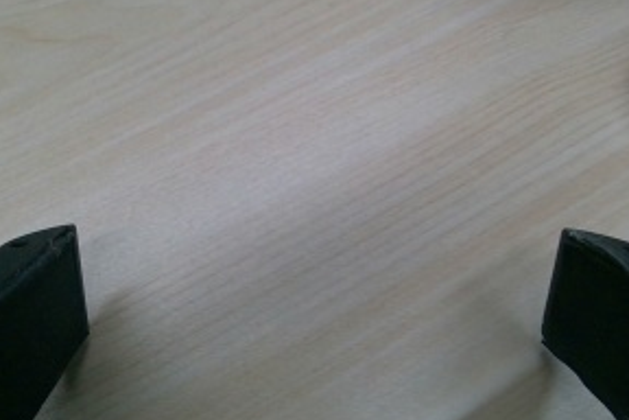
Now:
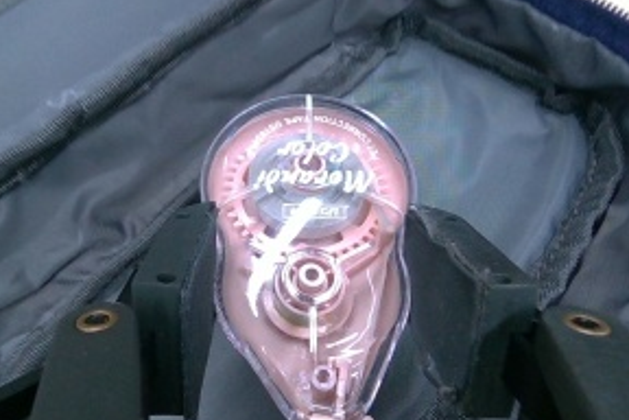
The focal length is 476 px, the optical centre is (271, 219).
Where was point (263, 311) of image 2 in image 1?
out of view
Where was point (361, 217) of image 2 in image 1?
out of view
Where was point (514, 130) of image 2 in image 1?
out of view
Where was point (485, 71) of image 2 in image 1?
out of view
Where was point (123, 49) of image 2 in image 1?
out of view
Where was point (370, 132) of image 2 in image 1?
out of view
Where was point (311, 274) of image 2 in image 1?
out of view
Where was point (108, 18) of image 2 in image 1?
out of view
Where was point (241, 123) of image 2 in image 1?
out of view
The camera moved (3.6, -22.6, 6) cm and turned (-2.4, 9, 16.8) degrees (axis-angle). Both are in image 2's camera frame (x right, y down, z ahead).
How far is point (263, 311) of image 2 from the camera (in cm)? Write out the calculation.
Match in image 1: out of view, so can't triangulate
Estimated depth ≈ 9.3 cm
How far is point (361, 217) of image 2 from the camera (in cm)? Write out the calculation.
Match in image 1: out of view, so can't triangulate
Estimated depth ≈ 10.3 cm
